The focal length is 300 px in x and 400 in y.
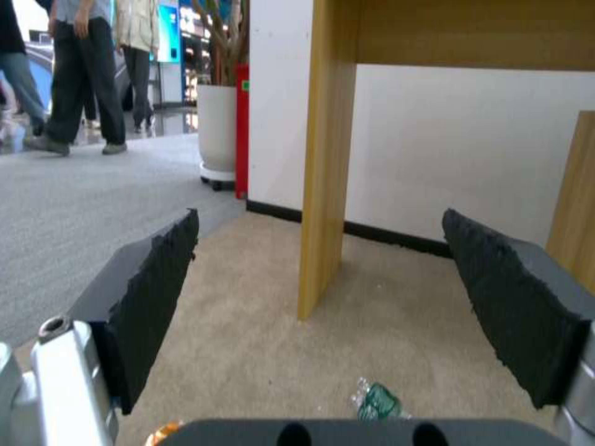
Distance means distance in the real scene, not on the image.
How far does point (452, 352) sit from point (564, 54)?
0.678 m

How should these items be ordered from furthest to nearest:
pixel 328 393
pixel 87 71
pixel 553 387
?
pixel 87 71, pixel 328 393, pixel 553 387

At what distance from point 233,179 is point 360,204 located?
849 mm

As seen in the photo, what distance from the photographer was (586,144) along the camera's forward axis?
76.0cm

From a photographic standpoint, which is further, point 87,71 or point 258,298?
point 87,71

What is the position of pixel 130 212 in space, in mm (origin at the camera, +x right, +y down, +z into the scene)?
(-813, -46, 1453)

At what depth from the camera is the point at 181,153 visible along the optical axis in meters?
2.837

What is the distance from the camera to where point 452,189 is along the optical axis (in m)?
1.200

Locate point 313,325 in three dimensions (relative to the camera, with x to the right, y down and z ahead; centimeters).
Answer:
(4.3, 20.7, 82.5)

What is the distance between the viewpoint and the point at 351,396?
2.092 ft

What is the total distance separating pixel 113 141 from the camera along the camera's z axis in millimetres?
2517

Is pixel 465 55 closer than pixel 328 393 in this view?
No

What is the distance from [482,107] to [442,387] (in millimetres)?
842

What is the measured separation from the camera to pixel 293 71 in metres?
1.371

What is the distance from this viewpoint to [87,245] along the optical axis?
1136 mm

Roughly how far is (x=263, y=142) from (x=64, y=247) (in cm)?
87.4

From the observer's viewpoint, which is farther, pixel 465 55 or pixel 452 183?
pixel 452 183

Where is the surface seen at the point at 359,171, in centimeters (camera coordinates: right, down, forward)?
(27.1, -17.9, 132.6)

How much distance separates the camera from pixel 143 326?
0.278 ft

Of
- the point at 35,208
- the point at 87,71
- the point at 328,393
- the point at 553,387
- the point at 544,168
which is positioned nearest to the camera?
the point at 553,387

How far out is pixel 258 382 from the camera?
0.651 m

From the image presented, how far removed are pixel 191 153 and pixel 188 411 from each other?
2.555 metres

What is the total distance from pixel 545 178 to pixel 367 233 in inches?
26.30
